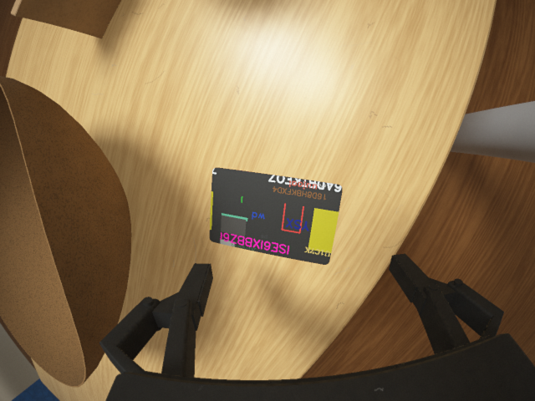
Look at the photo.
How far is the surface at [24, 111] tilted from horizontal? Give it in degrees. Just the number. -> 83
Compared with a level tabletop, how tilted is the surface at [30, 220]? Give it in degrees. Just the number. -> 54
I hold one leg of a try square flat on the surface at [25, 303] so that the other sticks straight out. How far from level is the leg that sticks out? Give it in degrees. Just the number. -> 21
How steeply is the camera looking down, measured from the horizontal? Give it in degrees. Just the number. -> 71
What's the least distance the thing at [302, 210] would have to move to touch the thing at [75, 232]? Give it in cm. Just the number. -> 6
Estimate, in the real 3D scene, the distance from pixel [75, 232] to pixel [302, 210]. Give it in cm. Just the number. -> 13
